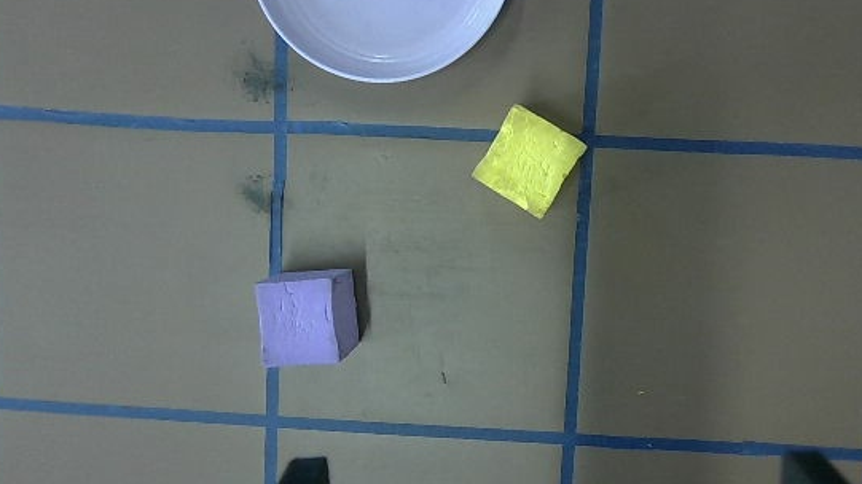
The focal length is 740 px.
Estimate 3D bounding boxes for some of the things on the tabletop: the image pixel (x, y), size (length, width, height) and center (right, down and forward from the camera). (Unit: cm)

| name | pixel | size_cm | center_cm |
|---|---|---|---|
| purple block | [305, 317] | [6.6, 6.3, 6.0] | [-8.8, 5.1, 57.1] |

